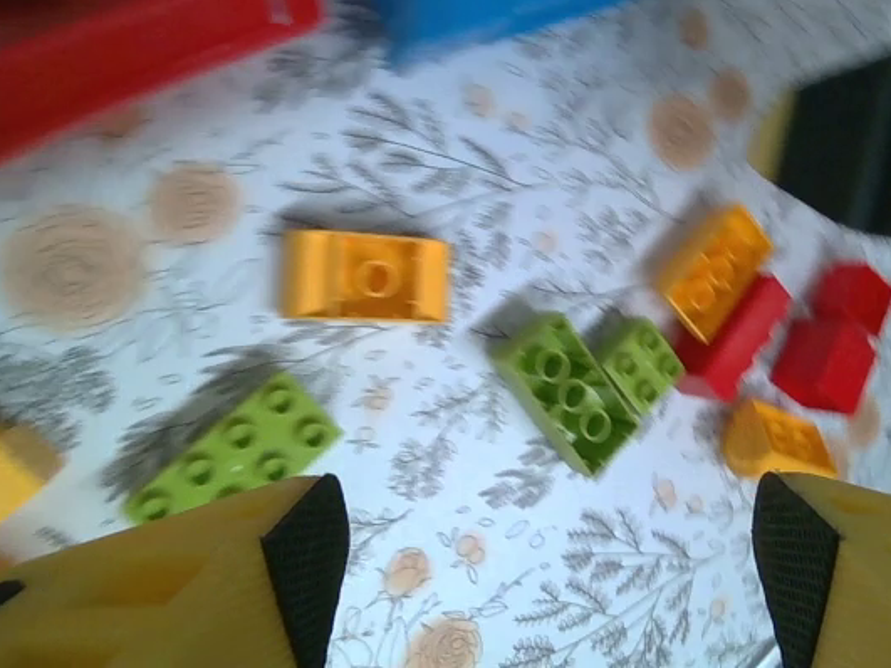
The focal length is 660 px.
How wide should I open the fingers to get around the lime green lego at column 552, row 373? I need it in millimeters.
34 millimeters
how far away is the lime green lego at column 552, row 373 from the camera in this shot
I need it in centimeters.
27.0 centimeters
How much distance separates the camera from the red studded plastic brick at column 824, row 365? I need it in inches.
12.7 inches
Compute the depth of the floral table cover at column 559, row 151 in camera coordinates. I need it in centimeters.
29.7 centimeters
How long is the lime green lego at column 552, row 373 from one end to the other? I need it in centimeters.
6.6 centimeters
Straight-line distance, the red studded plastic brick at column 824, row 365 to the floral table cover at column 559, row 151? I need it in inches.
6.6 inches
